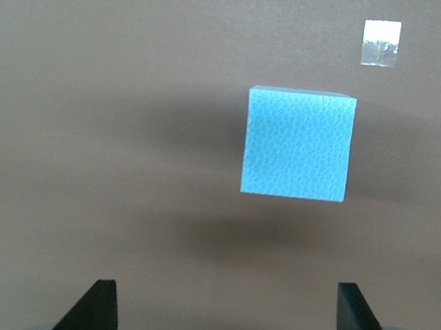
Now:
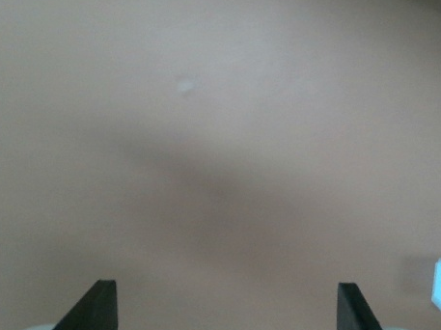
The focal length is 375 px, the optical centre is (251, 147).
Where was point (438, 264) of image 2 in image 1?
out of view
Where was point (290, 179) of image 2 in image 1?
out of view
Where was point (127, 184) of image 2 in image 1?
[309, 233]
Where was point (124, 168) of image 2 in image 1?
[298, 207]
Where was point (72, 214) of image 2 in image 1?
[227, 293]
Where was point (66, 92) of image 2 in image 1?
[180, 97]
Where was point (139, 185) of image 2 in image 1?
[329, 232]
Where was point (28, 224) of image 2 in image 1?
[162, 317]
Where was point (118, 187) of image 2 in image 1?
[293, 240]
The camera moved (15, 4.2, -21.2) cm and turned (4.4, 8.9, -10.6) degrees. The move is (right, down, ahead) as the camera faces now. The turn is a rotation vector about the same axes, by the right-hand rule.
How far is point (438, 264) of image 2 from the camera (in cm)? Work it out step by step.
Same point in image 1: out of view, so can't triangulate
Depth by eye ≈ 53.9 cm
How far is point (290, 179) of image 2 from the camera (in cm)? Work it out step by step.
Same point in image 1: out of view, so can't triangulate
Depth by eye ≈ 51.1 cm
